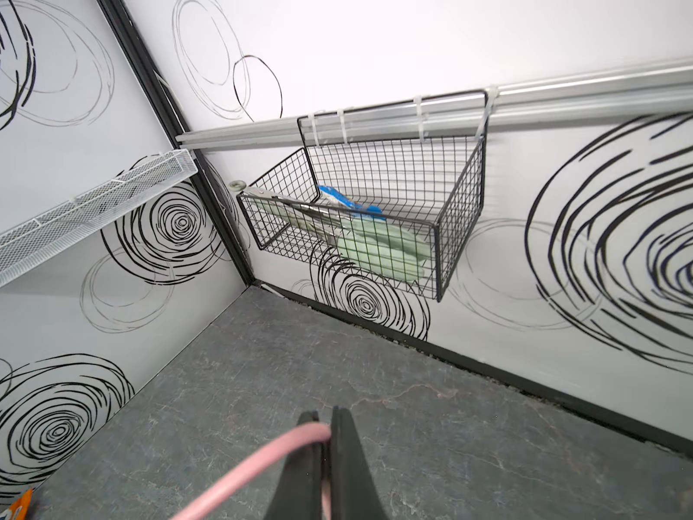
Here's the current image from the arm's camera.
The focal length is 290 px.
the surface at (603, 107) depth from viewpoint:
0.264 metres
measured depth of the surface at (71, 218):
0.523 metres
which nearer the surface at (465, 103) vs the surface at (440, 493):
the surface at (465, 103)
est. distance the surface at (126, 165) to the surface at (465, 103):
0.691 metres
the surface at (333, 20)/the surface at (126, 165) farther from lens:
the surface at (126, 165)
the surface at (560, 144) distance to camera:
0.328 metres
